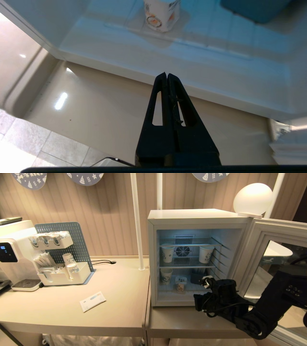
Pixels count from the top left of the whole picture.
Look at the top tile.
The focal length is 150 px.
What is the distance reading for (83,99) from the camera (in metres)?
0.250

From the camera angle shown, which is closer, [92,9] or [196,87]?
[196,87]

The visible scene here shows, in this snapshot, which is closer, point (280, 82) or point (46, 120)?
point (280, 82)

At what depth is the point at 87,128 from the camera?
0.764 ft

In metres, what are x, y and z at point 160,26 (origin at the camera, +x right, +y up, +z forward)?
(0.009, 0.080, 0.202)

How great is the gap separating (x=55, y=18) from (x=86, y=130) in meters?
0.161

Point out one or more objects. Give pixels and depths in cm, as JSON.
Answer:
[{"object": "cup", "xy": [162, 14], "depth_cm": 18.4}]

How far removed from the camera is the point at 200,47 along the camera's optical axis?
0.208 meters

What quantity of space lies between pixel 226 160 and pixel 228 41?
0.158 meters

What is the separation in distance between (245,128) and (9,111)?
34.4cm

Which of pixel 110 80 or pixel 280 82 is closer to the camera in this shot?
pixel 280 82

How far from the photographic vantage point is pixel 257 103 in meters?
0.179

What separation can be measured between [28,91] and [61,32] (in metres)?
0.110

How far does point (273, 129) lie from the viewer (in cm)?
19.9

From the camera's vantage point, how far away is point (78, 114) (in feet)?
0.793

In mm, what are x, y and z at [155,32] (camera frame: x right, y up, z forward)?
(3, 78, 221)

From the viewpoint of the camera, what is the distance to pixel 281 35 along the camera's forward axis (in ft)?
0.656

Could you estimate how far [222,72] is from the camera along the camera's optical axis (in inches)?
7.67
